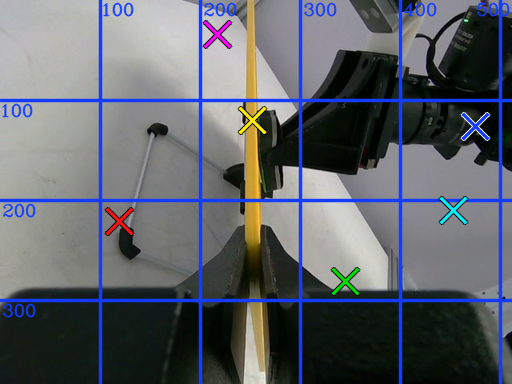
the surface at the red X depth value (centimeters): 24.9
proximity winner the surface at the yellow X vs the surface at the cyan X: surface at the yellow X
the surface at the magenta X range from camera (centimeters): 58.8
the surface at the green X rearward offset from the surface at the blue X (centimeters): 29.1
